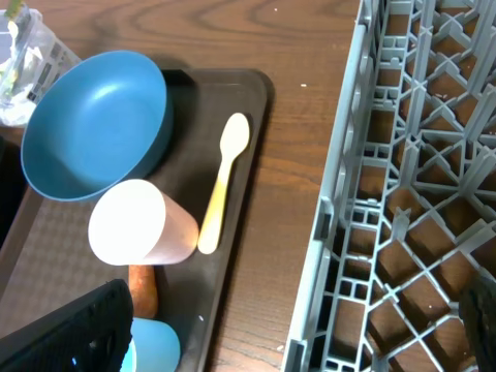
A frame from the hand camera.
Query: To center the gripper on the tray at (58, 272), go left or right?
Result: left
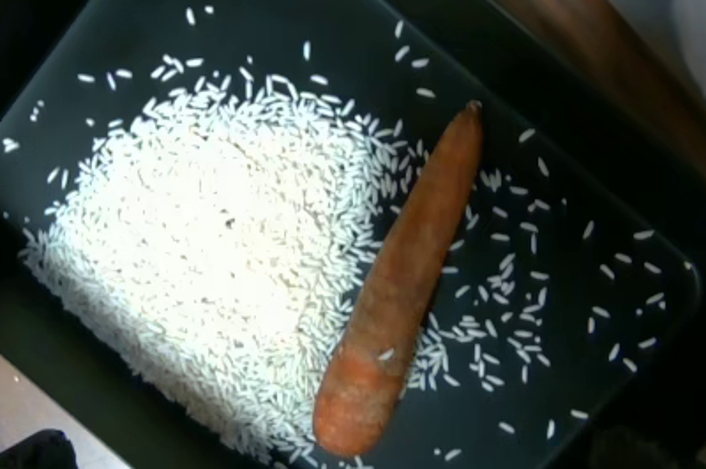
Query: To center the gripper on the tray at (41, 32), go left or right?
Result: left
